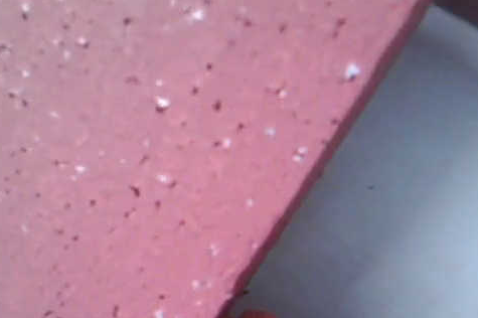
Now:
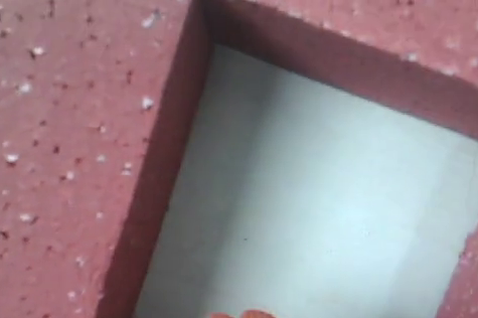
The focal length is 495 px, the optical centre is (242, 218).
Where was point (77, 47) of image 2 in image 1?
out of view
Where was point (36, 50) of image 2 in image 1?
out of view
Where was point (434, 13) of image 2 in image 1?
out of view
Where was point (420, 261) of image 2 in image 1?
out of view
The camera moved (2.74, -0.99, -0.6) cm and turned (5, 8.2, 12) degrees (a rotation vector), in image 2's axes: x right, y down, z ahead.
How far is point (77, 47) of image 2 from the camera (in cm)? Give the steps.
In image 1: out of view, so can't triangulate
Depth ~ 11.6 cm
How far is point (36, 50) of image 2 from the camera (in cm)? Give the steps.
In image 1: out of view, so can't triangulate
Depth ~ 11.6 cm
